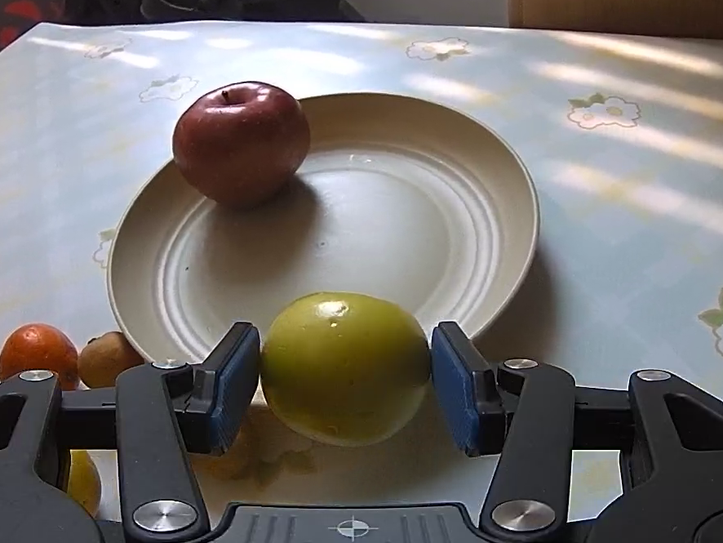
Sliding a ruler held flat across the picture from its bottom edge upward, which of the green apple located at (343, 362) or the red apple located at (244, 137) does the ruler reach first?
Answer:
The green apple
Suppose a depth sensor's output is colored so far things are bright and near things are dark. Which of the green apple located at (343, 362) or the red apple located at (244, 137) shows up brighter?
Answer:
The red apple
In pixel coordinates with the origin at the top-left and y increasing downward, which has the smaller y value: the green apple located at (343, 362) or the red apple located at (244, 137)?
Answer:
The red apple
